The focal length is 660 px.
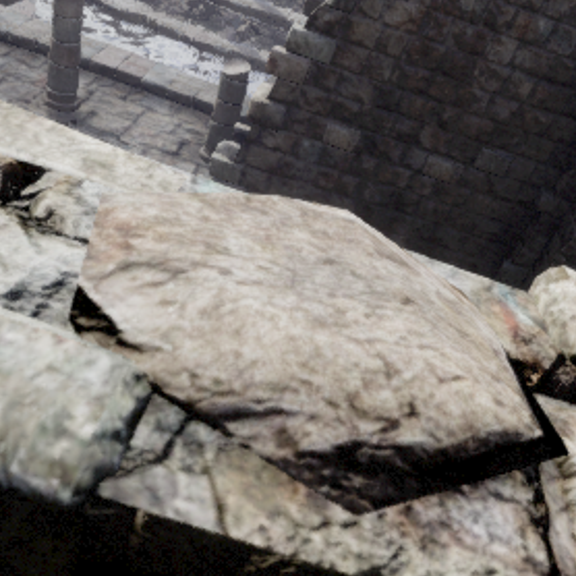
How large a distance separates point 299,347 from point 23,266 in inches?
15.3

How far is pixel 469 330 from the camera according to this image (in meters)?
1.02

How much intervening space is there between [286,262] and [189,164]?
14.0 metres

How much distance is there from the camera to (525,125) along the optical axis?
9.94m

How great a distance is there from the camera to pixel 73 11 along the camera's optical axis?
44.1 ft

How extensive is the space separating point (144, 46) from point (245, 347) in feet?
66.0

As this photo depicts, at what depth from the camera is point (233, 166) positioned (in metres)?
11.3

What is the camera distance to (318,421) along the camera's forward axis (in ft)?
2.59

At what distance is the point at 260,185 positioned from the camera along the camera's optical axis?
37.7 ft

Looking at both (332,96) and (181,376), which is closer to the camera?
(181,376)

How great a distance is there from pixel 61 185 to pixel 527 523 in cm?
85

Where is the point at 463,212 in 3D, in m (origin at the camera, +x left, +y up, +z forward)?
(-3.04, 1.29, 11.10)

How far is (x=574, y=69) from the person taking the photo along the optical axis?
929 cm

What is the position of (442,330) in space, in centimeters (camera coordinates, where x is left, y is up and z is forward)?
(-23, -6, 94)

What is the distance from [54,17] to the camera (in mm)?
13552

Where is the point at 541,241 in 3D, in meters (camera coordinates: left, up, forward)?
(-4.29, 0.78, 10.72)

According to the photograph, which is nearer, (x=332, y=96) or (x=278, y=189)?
(x=332, y=96)

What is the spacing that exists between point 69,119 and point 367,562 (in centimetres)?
1436

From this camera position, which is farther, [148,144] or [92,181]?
[148,144]

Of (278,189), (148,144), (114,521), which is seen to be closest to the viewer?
(114,521)

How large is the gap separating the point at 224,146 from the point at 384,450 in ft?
36.1

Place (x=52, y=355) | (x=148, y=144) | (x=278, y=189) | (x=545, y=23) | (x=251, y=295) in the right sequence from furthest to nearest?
(x=148, y=144) → (x=278, y=189) → (x=545, y=23) → (x=251, y=295) → (x=52, y=355)

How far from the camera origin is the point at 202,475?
2.43ft
